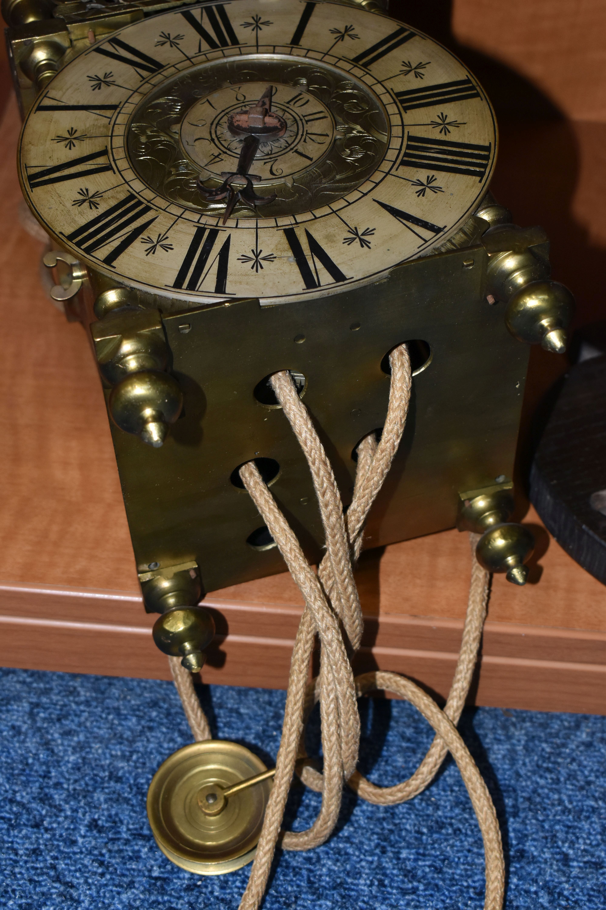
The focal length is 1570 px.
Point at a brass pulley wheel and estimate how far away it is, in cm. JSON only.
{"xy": [208, 806], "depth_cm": 56.0}
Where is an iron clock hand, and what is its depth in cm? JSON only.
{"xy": [253, 135], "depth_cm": 54.1}
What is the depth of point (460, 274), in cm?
50.1
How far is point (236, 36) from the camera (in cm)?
58.1
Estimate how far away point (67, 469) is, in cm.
63.4
